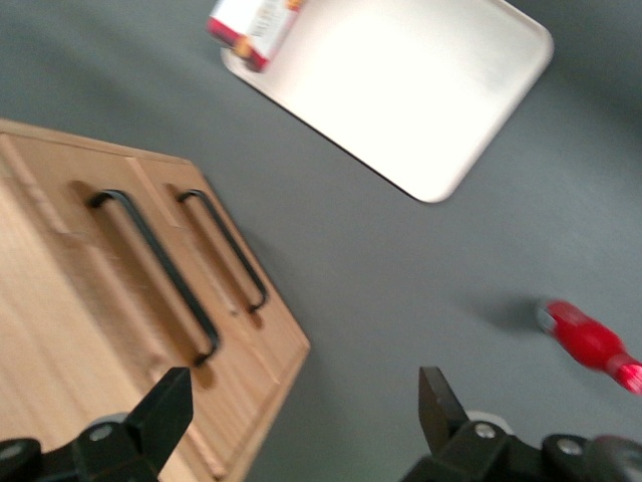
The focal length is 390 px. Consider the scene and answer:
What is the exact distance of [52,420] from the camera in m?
0.279

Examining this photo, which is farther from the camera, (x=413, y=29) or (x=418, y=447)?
(x=418, y=447)

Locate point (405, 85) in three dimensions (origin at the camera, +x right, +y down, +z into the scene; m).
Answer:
(0.111, -0.215, 0.533)

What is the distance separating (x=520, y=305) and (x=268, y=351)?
14.16 inches

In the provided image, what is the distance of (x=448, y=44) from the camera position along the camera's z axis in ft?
1.700

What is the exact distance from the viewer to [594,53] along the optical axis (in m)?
0.493

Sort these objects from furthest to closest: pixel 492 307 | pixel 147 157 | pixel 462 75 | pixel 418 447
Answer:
pixel 418 447 → pixel 492 307 → pixel 462 75 → pixel 147 157

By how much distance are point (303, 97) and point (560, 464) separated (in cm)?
54.2

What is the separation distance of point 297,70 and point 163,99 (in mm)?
214

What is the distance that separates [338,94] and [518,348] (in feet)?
1.469

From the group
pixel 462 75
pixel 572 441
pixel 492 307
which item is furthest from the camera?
pixel 492 307

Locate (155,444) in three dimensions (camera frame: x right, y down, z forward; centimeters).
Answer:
(-4.9, 5.9, 11.1)

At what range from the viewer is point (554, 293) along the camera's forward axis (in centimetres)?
54.0

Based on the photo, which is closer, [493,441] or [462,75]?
[493,441]

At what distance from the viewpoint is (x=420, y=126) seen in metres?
0.537

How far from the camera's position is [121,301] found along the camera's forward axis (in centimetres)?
29.7

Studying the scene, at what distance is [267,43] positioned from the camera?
0.516 m

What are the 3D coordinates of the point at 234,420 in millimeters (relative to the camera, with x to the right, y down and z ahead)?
(-78, 152, 326)

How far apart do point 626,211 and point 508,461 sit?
56.3 centimetres

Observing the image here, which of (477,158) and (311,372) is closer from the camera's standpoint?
(477,158)

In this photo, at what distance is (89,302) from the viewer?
27.1 centimetres

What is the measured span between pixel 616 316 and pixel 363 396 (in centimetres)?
37.7

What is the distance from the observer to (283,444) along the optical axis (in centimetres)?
63.4
